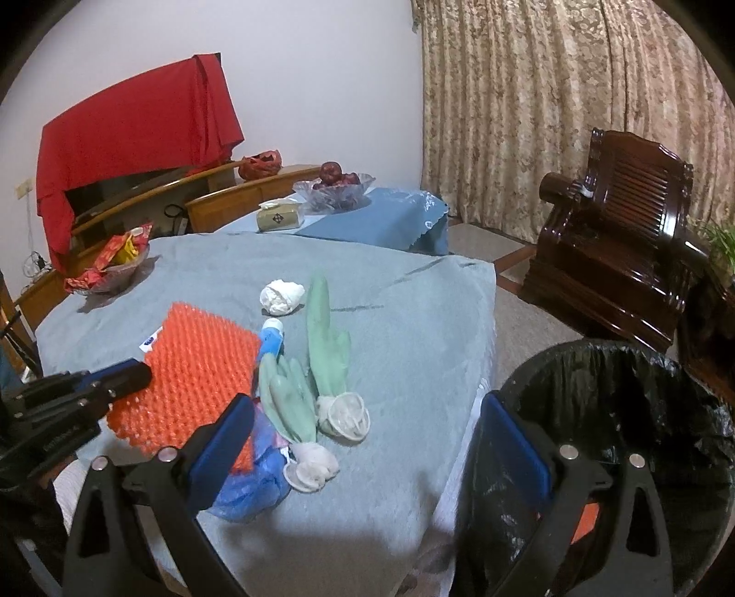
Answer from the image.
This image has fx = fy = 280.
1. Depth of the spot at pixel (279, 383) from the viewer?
20.3 centimeters
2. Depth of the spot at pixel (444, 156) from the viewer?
213.9 centimeters
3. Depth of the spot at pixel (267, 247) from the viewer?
59.5 centimeters
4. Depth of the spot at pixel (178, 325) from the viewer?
20.0 centimeters
